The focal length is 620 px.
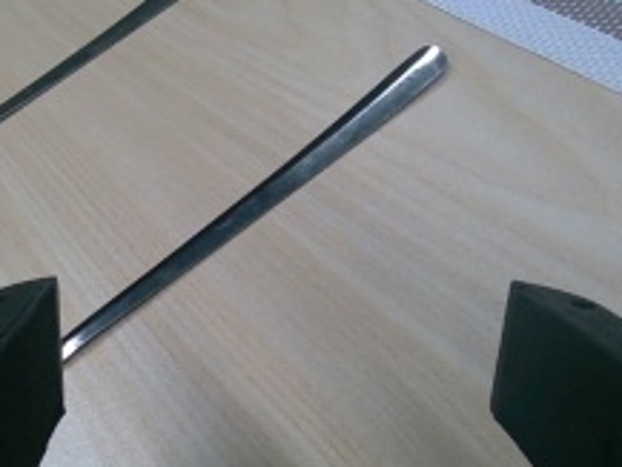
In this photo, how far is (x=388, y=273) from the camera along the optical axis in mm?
143

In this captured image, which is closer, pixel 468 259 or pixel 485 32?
pixel 468 259

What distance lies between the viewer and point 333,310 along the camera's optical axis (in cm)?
14.0

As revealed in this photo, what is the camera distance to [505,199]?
5.87 inches

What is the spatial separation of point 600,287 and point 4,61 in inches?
7.63

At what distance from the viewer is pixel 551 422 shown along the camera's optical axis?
87mm

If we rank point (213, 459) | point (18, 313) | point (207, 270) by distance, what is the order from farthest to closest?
point (207, 270)
point (213, 459)
point (18, 313)

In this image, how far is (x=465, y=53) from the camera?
17.5cm

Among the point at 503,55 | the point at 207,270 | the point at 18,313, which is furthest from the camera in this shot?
the point at 503,55

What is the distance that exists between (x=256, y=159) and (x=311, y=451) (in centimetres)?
7.8

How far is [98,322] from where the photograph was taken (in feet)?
0.475

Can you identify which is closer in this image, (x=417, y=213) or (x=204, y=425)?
(x=204, y=425)

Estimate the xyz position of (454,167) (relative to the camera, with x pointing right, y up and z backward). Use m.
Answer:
(0.033, 0.015, -0.156)

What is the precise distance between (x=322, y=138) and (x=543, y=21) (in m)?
0.066

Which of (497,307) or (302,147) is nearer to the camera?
(497,307)

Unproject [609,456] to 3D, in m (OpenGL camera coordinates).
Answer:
(0.034, -0.026, -0.077)

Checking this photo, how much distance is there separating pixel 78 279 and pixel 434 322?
8.8 cm

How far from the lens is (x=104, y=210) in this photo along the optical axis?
16.5cm

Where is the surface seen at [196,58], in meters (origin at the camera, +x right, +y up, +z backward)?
(-0.036, 0.054, -0.191)

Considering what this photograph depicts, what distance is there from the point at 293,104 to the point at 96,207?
6.1cm

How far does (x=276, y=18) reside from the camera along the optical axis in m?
0.195

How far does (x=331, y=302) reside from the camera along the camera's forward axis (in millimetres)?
141

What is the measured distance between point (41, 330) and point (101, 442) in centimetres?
6.0
